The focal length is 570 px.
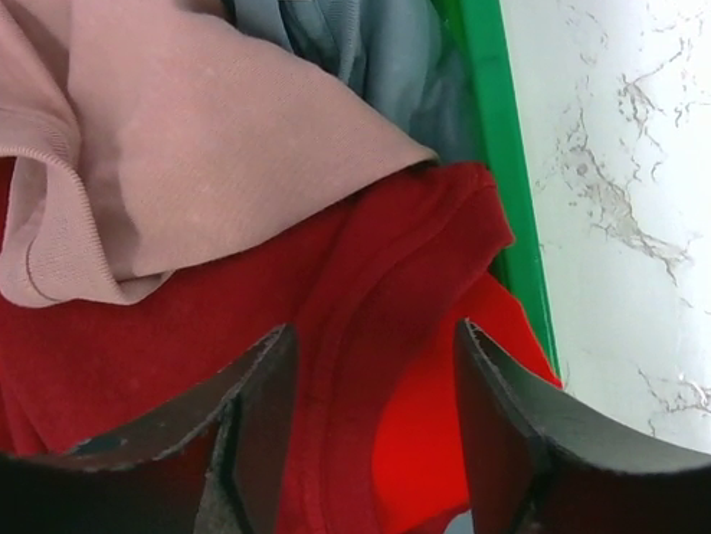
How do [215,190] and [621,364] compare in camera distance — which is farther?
[621,364]

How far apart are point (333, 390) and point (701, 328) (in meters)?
0.160

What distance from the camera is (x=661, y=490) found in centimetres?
4.2

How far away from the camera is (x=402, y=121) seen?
0.640ft

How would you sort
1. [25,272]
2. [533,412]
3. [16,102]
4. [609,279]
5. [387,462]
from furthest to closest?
[609,279] → [387,462] → [16,102] → [25,272] → [533,412]

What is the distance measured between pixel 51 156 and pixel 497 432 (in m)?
0.124

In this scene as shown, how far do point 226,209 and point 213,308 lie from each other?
0.028 meters

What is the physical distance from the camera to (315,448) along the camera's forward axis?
0.161 m

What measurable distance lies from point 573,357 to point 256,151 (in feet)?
0.516

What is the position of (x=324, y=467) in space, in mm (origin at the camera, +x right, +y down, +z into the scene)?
(-9, 58, 164)

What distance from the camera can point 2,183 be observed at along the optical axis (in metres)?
0.168

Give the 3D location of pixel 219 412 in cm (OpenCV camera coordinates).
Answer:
(-2.1, 2.2, 8.8)

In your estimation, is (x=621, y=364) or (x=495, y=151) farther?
(x=621, y=364)

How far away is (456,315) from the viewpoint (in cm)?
16.4

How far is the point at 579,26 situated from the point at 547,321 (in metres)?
0.123

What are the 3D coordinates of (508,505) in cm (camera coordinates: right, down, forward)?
(2.4, 3.7, 8.7)

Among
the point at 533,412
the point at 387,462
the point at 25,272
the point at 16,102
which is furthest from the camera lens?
the point at 387,462

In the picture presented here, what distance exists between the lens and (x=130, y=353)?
16.0 centimetres

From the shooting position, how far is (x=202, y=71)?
0.162 metres

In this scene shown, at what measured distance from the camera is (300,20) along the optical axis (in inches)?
6.92

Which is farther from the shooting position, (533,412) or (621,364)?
(621,364)

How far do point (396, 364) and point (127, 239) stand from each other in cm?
8.0

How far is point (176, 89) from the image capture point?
0.162 metres
